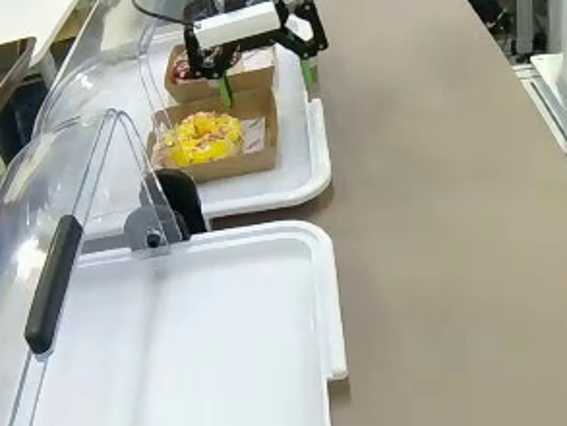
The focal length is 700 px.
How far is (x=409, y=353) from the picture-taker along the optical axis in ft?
1.712

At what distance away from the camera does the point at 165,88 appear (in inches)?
35.83

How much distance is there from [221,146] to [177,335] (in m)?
0.243

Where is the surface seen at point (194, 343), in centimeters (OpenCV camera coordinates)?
(-7.2, 10.5, 55.8)

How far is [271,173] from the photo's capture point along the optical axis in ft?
2.372

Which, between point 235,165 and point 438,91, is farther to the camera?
point 438,91

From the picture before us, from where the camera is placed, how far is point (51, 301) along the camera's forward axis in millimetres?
338

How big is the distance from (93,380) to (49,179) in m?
0.184

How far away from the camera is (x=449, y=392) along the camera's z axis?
0.487 m

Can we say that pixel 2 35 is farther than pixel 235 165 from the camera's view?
Yes

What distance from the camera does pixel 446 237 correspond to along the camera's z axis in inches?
24.20

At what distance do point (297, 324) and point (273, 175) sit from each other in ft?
0.675

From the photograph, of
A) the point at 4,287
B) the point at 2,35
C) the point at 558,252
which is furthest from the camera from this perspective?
the point at 2,35

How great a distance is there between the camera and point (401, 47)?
3.001ft

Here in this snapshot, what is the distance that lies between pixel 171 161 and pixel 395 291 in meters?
0.290

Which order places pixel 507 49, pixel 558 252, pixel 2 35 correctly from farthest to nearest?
pixel 507 49 → pixel 2 35 → pixel 558 252

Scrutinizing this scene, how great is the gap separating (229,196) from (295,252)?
0.373 feet

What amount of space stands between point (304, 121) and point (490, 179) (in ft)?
0.716

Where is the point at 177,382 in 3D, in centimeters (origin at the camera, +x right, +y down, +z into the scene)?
(-8.3, 13.1, 53.0)

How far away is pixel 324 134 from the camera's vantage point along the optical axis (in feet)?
2.370

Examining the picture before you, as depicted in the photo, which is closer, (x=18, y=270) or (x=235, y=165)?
(x=18, y=270)

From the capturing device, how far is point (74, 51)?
0.648 metres

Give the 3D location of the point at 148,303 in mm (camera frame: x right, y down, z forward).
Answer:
(-119, 78, 602)
